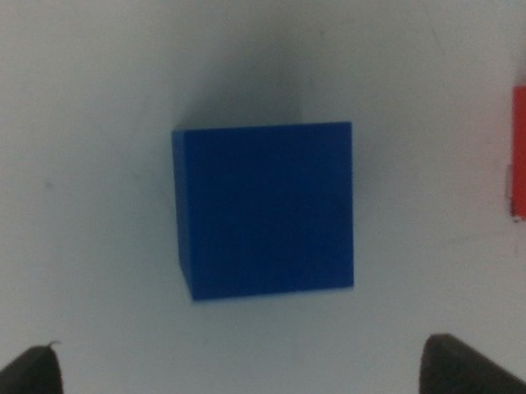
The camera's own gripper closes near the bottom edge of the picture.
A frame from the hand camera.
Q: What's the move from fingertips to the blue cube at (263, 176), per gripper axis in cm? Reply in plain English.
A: 0.8 cm right, 2.3 cm up and 6.6 cm forward in the hand's frame.
